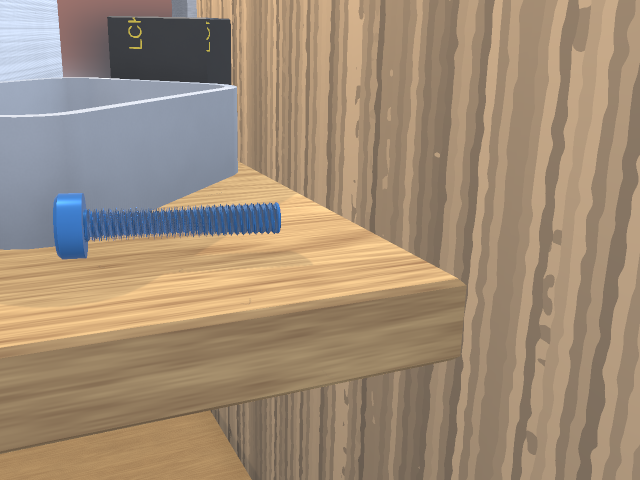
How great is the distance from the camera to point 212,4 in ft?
3.40

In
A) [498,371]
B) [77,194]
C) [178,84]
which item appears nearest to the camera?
[77,194]

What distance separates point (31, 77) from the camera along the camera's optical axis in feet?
2.13

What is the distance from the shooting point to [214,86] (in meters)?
0.40

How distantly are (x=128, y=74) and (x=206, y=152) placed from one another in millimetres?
111

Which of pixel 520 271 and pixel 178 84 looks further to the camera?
pixel 520 271

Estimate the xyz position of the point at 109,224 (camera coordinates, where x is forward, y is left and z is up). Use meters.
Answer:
(0.242, 0.073, 0.005)

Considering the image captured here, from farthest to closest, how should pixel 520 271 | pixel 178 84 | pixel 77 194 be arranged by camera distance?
pixel 520 271, pixel 178 84, pixel 77 194

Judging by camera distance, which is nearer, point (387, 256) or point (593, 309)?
point (387, 256)

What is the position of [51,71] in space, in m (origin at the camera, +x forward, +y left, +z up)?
(0.717, 0.275, 0.173)

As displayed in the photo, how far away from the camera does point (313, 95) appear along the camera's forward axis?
74.9 cm

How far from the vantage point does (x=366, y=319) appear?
220 mm

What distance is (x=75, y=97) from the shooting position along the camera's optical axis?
42.4cm

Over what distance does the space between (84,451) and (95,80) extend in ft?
2.96

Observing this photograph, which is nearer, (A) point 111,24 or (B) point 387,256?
(B) point 387,256

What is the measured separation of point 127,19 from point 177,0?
238.5 cm

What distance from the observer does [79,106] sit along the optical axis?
42.7 cm

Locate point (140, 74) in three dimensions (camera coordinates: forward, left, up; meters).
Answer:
(0.425, 0.109, 0.101)

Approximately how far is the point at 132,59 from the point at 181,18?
43mm

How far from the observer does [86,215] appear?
0.24 metres

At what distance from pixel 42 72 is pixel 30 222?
49.1 centimetres

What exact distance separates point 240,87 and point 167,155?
0.67 meters

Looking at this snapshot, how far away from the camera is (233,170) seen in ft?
1.27
